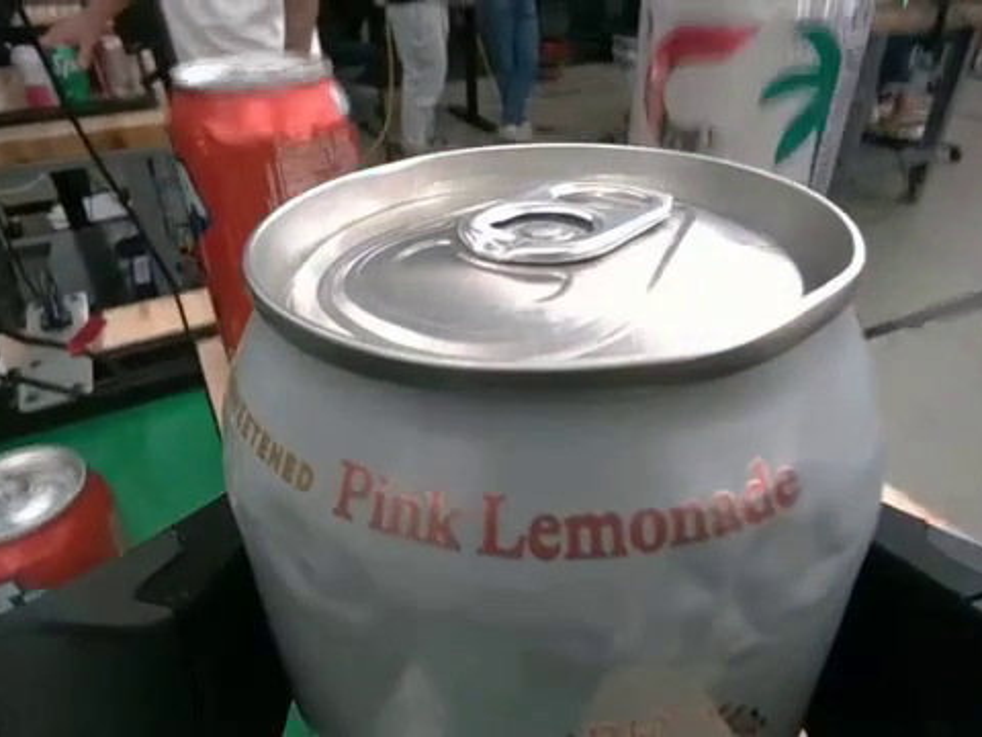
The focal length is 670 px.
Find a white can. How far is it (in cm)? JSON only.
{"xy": [749, 62], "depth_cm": 15.6}
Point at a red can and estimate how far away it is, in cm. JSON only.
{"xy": [262, 132], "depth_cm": 21.3}
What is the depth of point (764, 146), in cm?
16.5
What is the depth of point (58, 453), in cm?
28.8
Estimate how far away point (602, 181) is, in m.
0.10
